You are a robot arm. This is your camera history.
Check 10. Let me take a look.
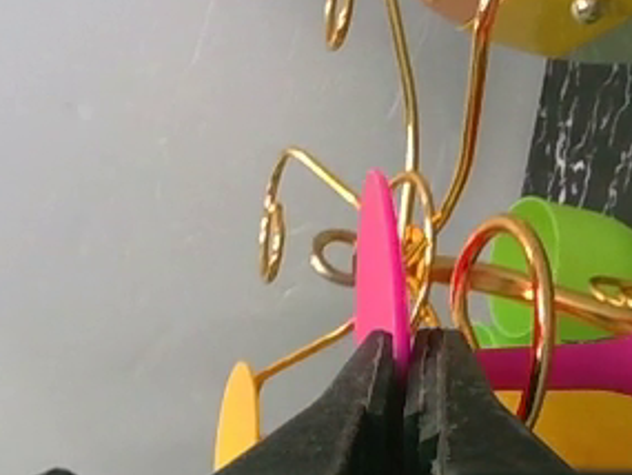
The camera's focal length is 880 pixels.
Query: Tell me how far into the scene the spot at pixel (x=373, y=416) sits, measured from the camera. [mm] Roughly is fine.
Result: 102 mm.
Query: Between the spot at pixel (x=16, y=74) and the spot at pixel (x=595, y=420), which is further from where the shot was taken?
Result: The spot at pixel (x=16, y=74).
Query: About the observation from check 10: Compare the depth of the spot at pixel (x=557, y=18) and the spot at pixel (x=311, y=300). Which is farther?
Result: The spot at pixel (x=311, y=300).
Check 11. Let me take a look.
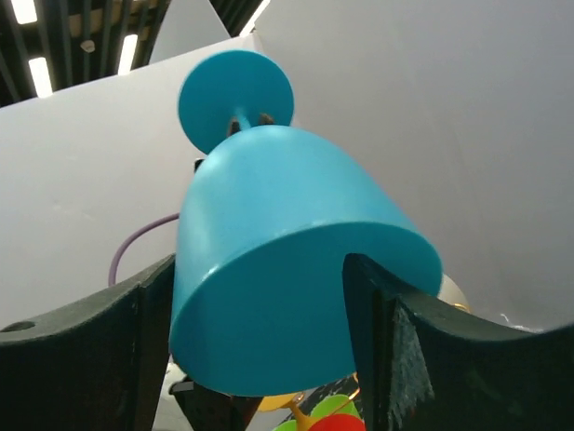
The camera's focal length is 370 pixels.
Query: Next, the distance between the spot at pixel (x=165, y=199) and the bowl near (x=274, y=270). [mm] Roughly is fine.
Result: 816 mm.
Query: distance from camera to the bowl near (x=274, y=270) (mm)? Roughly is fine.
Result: 112 mm.
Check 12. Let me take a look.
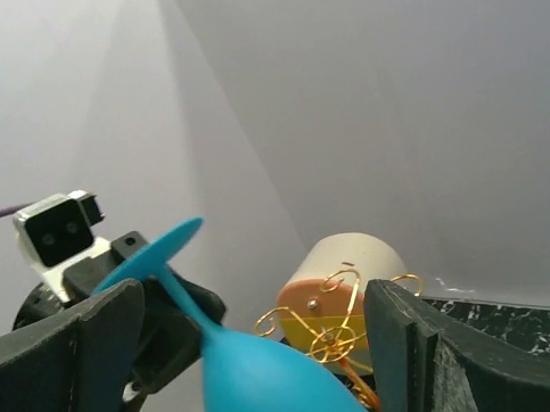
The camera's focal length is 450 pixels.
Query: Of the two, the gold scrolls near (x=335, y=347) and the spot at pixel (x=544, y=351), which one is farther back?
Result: The spot at pixel (x=544, y=351).
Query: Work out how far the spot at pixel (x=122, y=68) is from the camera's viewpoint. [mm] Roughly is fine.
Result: 944 mm.
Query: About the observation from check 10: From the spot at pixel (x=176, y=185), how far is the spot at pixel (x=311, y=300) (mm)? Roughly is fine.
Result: 165 mm.
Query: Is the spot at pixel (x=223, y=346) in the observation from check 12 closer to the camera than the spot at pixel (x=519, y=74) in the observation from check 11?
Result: Yes.
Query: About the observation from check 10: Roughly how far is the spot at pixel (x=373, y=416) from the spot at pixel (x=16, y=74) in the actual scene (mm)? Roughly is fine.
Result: 721 mm.
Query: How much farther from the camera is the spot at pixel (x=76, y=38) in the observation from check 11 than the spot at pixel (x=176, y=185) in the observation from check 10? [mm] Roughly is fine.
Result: 1821 mm.
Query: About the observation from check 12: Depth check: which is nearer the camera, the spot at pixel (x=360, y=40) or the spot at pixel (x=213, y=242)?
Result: The spot at pixel (x=360, y=40).
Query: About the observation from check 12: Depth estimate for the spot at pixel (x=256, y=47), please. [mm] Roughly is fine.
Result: 978 mm.
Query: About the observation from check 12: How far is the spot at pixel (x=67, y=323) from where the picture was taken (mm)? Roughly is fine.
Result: 96 mm.
